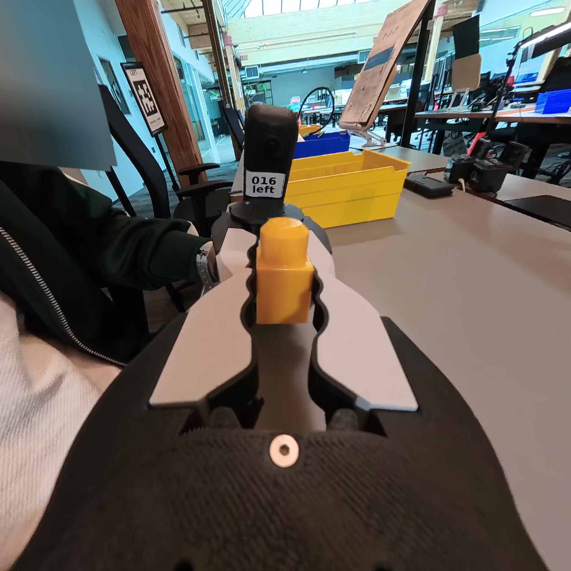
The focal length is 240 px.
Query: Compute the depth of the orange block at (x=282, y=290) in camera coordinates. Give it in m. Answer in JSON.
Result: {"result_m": 0.134}
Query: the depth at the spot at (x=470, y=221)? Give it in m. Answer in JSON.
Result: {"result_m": 0.443}
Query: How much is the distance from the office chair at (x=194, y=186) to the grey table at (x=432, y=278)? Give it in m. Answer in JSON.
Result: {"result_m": 0.936}
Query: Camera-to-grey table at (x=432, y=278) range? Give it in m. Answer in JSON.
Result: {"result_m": 0.325}
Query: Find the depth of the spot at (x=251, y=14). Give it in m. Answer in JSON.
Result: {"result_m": 4.874}
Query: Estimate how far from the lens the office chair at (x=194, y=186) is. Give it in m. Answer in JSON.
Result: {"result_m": 0.961}
